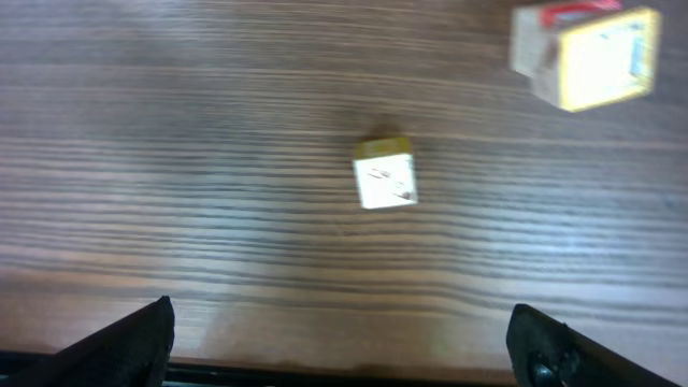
**Question:** I'd like to know which is nearer the camera: the point at (440, 364) or the point at (597, 298).
**Answer:** I'd say the point at (597, 298).

**Question:** Kindly provide the distance between the point at (597, 298) and the point at (427, 332). (Unit: centimeters)
**Answer:** Roughly 12.8 centimetres.

**Question:** Would you say the point at (433, 105) is behind the point at (282, 295), depth-wise, from the camera's view? (Y/N)
**Answer:** N

**Question:** Is the point at (142, 213) farther from the camera than the point at (200, 94), or is it the other way around?
**Answer:** That's the point at (142, 213).

**Question:** What distance is the point at (427, 332) from the camera at? (Unit: centimeters)
**Answer:** It's about 28.6 centimetres away.

**Question:** How far is the point at (282, 295) from the point at (440, 364)? (Unit: centimeters)
**Answer:** That's roughly 15.2 centimetres.

**Question:** How distant is the point at (433, 105) from the point at (142, 213)? (Unit: centimeters)
**Answer:** roughly 21.7 centimetres

